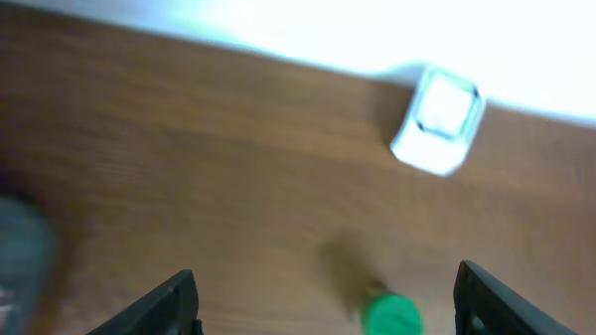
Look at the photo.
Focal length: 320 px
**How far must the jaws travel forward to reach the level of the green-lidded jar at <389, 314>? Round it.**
19 centimetres

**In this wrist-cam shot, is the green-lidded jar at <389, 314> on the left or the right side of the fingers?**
right

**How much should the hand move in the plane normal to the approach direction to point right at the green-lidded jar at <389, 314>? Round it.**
right 8 centimetres and down 24 centimetres

